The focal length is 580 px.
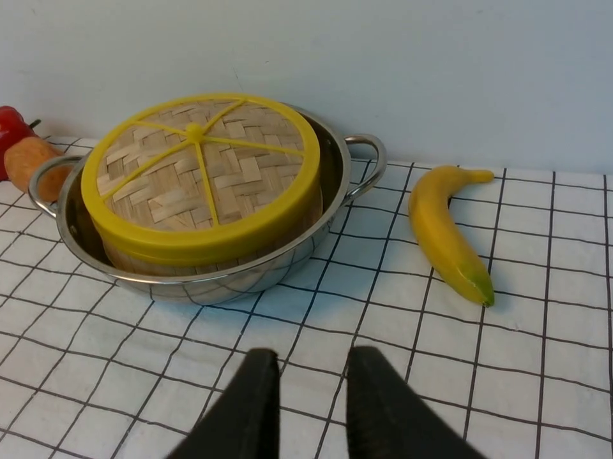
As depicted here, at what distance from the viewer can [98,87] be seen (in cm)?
70.9

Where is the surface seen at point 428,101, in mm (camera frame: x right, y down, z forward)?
(126, -132, 606)

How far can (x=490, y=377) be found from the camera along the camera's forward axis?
44.4 cm

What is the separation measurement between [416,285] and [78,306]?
0.314m

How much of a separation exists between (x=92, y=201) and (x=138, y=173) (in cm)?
4.7

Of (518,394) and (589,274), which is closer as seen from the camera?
(518,394)

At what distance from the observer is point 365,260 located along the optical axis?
0.548 metres

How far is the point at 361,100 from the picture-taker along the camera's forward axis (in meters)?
0.626

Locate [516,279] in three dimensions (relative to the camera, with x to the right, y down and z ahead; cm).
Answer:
(18.3, 4.4, 51.2)

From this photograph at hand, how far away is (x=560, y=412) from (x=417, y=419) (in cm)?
38.4

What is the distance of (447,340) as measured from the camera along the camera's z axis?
1.546 ft

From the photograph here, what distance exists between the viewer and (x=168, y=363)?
18.97 inches

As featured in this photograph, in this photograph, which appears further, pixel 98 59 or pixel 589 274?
pixel 98 59

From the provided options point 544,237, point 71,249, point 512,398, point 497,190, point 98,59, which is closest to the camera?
point 512,398

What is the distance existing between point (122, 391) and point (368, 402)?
1.354 ft

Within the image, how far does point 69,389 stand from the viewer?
18.60 inches

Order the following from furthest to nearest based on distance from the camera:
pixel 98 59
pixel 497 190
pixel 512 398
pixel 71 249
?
pixel 98 59 → pixel 497 190 → pixel 71 249 → pixel 512 398

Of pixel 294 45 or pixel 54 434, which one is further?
pixel 294 45

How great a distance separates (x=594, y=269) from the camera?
51.3 centimetres

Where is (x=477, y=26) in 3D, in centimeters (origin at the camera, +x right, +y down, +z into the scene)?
(15.7, -18.7, 54.4)

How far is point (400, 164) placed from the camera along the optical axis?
651 millimetres

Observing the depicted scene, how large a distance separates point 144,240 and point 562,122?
1.373 feet

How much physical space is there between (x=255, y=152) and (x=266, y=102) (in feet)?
0.317
